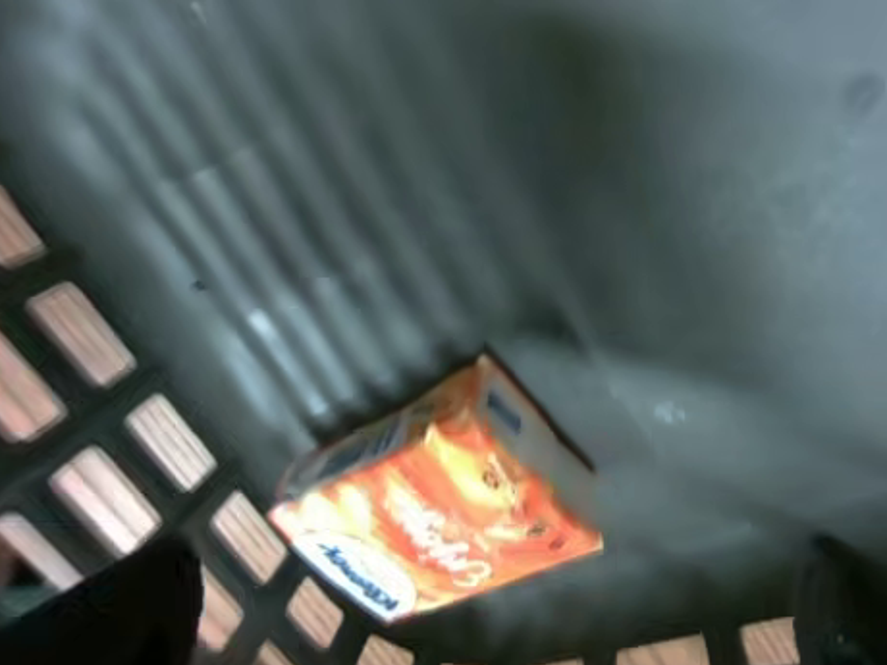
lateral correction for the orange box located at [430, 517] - Left.
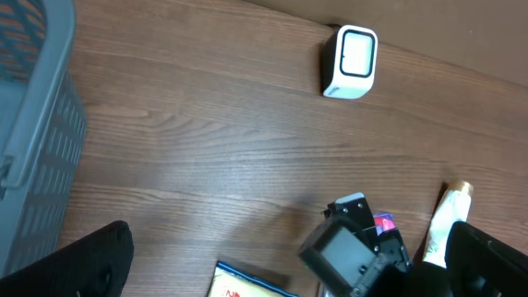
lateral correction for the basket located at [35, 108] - Left.
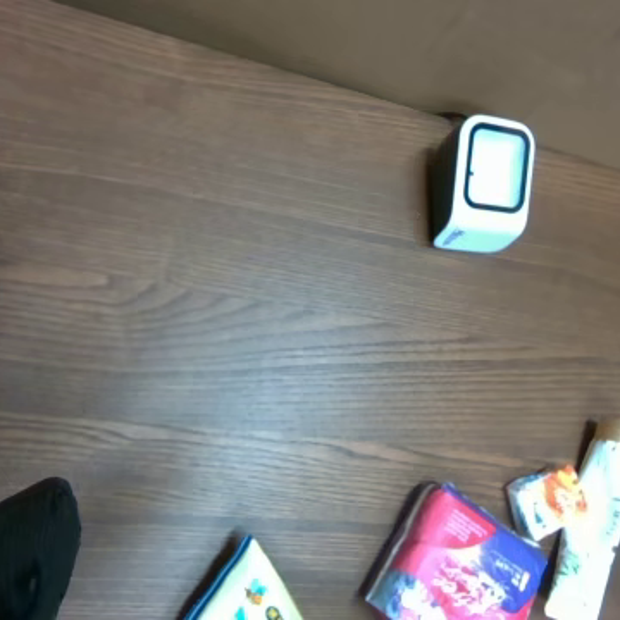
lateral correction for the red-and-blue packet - Right.
